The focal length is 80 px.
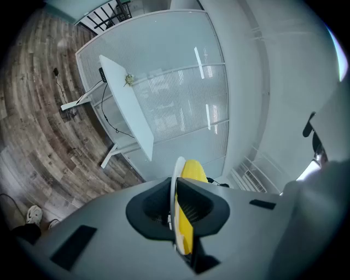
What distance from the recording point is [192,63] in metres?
0.965

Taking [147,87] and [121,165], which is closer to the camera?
[147,87]

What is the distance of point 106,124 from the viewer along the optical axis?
121.1cm

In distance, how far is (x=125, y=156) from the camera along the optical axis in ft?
5.209

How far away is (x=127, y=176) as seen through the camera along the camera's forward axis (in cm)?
148.8

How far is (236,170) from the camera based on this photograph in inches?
109.16

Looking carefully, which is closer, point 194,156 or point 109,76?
point 109,76

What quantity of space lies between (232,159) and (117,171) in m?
3.036

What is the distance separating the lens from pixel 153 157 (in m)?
1.722

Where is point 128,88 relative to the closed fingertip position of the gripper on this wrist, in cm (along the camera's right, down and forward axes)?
(-60.3, -70.2, 76.6)

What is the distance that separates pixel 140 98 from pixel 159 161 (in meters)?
1.324

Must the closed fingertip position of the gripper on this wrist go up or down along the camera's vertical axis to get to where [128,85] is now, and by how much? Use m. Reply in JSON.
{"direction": "up", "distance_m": 0.756}

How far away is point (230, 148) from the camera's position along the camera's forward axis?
200.2 cm

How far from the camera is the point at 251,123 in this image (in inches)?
67.65

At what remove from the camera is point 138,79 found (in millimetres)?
975

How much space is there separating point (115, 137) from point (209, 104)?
183.3cm

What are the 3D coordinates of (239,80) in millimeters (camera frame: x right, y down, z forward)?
(1237, -1125, 1149)

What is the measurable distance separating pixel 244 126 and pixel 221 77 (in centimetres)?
134.1

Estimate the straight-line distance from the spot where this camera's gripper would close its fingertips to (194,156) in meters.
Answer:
1.871

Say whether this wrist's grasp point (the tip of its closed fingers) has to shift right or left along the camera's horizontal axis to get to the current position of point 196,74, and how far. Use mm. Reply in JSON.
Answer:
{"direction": "right", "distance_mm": 317}

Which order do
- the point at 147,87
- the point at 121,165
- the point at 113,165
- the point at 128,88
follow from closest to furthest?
the point at 128,88 → the point at 147,87 → the point at 113,165 → the point at 121,165

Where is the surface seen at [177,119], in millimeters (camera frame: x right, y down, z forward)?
(44, -336, 1394)

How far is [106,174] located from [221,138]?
2359 millimetres

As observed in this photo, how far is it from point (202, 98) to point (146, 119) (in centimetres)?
99.3

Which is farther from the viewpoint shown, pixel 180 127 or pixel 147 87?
pixel 180 127

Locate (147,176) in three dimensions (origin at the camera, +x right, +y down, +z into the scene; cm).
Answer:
(-74.6, 101.1, 202.2)

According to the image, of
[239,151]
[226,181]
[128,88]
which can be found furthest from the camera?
[226,181]
